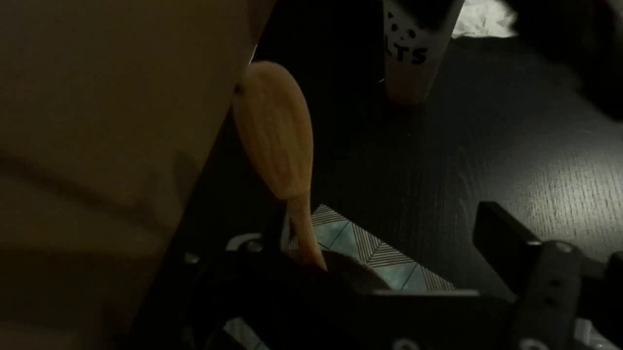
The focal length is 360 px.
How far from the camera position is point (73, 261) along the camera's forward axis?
0.290 meters

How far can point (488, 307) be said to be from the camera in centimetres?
9.1

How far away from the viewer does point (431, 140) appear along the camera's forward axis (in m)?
0.461

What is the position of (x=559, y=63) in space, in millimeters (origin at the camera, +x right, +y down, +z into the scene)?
(348, -160, 506)

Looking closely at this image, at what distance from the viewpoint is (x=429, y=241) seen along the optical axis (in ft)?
1.282

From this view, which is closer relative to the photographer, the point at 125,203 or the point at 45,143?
the point at 45,143

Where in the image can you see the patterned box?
(370, 255)

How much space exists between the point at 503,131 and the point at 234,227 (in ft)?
1.171

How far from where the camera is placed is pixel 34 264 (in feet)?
0.843

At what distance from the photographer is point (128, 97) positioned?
326 mm

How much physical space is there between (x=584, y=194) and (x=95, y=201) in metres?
0.495

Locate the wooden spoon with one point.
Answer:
(276, 131)

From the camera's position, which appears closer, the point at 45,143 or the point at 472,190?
the point at 45,143

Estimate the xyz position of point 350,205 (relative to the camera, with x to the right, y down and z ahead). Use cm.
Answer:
(4.3, 3.5, 42.6)

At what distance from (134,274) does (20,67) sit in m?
0.217

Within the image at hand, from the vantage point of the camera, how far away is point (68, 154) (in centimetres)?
27.3

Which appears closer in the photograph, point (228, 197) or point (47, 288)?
point (47, 288)

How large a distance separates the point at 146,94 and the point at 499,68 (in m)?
0.466

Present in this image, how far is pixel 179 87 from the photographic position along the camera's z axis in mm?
402
